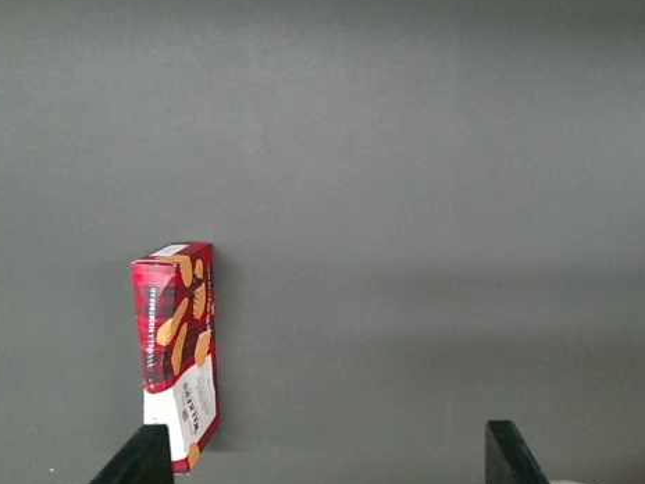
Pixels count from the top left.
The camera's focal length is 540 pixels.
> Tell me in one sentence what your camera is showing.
A tall red tartan box with pictures of biscuits on it is on a plain grey surface, with two dark gripper fingers at the bottom edge.
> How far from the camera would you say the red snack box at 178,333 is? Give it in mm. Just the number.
494
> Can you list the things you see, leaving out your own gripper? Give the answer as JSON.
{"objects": ["red snack box", "grey surface"]}
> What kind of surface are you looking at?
It is a plain, smooth grey surface.
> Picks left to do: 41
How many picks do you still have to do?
41 picks
